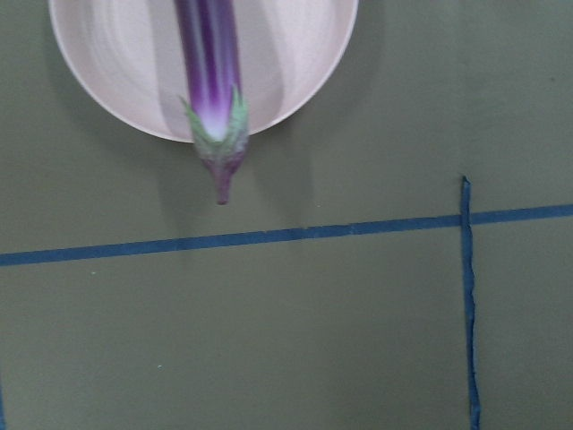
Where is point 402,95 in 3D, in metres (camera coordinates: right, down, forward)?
(0.095, -0.100, 0.342)

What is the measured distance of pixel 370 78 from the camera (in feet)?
1.118

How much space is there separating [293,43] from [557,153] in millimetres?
237

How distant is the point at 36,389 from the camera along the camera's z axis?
13.87 inches

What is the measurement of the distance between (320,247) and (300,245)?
0.66 inches

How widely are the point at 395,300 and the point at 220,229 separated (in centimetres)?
15.8

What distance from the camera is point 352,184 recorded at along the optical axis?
34.6 centimetres

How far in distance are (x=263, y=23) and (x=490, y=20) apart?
0.607 ft

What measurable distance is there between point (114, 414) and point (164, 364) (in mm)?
62

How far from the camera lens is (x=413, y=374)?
1.166ft

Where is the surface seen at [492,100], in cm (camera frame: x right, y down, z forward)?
(17.0, -9.6, 34.3)

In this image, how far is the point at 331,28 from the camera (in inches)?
12.68

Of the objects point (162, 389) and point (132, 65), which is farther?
point (162, 389)

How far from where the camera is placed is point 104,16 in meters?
0.326

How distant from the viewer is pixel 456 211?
348 millimetres

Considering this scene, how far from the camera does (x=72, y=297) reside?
0.348 metres

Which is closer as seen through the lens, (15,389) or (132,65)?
(132,65)

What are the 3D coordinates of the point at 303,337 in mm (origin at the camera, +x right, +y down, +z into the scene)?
(14, 101, 353)

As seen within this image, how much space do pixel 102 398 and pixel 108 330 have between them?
0.195 ft

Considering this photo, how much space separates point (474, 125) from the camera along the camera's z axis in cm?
34.4
